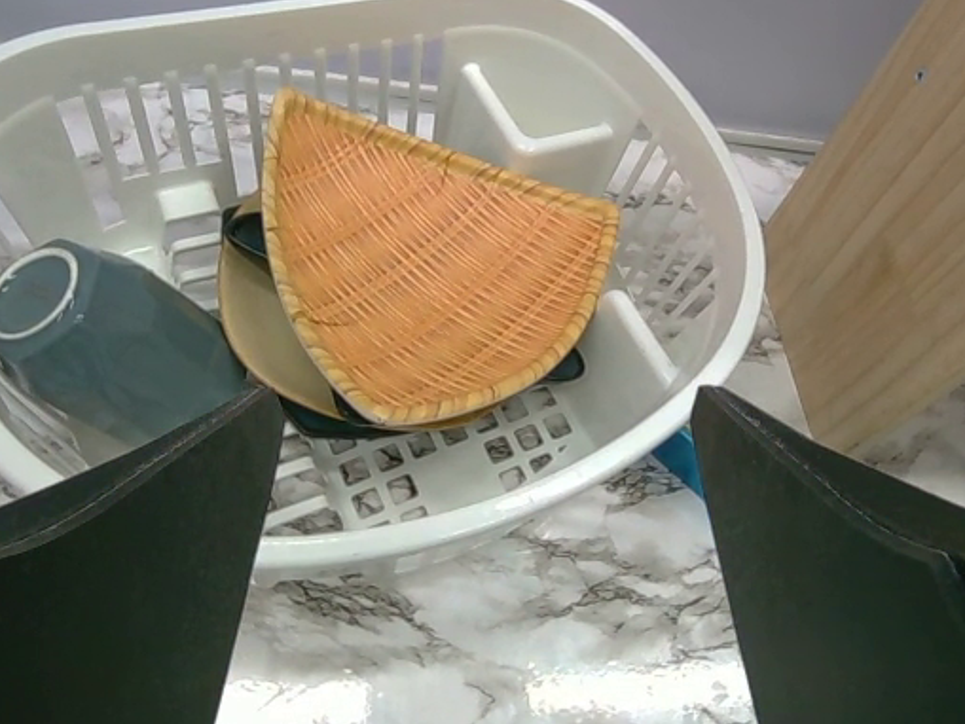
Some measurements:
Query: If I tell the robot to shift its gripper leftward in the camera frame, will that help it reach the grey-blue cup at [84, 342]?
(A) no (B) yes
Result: (B)
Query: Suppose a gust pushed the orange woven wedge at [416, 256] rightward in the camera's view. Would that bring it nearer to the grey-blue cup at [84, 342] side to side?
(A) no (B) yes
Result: (A)
